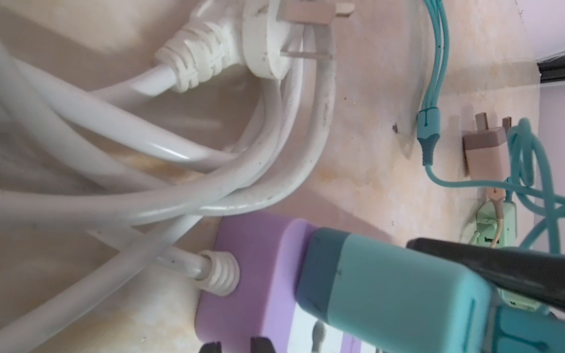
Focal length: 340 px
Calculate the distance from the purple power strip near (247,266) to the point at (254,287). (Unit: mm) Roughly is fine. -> about 7 millimeters
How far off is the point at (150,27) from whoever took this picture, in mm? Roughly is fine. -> about 101 millimeters
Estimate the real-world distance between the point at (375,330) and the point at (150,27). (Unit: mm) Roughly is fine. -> about 104 millimeters
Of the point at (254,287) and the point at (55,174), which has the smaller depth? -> the point at (55,174)
